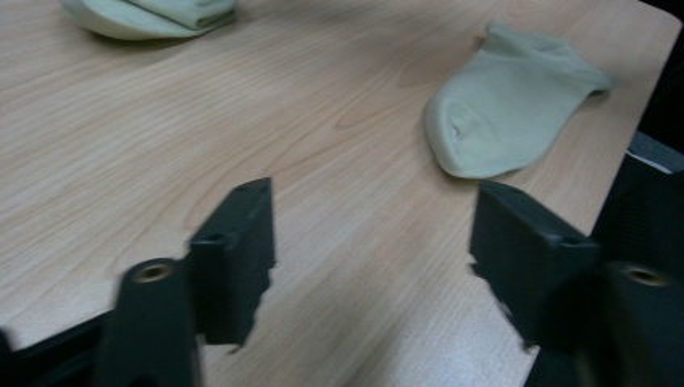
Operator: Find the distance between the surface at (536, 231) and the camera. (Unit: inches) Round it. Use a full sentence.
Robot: The distance between the lens and the surface at (536, 231) is 3 in.
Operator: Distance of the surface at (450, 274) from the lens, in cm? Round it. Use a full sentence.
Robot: The range from the camera to the surface at (450, 274) is 14 cm.
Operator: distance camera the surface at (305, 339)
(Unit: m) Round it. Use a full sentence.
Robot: In this image, the depth of the surface at (305, 339) is roughly 0.12 m.
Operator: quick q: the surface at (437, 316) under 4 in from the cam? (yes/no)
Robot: no
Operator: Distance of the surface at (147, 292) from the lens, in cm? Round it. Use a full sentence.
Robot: From the lens, the surface at (147, 292) is about 6 cm away.
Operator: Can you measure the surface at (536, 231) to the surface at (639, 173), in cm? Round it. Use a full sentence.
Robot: The 3D distance between the surface at (536, 231) and the surface at (639, 173) comes to 24 cm.
